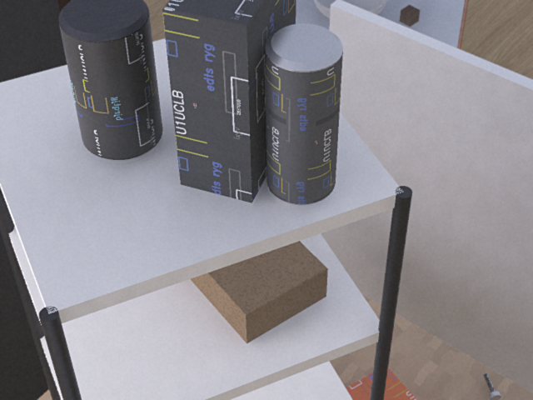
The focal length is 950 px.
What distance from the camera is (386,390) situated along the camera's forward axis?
1.146 metres

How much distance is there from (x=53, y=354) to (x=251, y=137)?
8.23 inches

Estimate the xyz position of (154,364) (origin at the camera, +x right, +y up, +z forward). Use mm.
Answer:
(-98, -144, 828)

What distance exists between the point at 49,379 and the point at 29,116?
17.01 inches

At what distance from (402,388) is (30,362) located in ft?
2.945

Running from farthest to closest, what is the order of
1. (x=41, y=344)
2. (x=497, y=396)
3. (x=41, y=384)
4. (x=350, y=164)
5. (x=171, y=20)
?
(x=41, y=384) > (x=497, y=396) > (x=41, y=344) > (x=350, y=164) > (x=171, y=20)

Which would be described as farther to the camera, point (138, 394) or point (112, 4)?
point (138, 394)

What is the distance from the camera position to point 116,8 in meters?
0.693

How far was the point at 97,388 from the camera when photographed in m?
0.811

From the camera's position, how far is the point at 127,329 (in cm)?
85.5

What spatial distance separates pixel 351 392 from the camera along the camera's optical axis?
1144 millimetres

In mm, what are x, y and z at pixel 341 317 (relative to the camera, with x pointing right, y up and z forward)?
(69, -107, 863)

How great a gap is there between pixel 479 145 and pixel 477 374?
339 millimetres

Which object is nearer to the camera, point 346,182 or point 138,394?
point 346,182

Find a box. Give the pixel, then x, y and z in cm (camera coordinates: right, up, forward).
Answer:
(221,89), at (-3.1, 7.6, 65.2)

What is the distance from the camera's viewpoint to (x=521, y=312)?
60.30 inches

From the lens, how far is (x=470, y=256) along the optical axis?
153.2 cm

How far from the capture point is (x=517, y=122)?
131.1cm
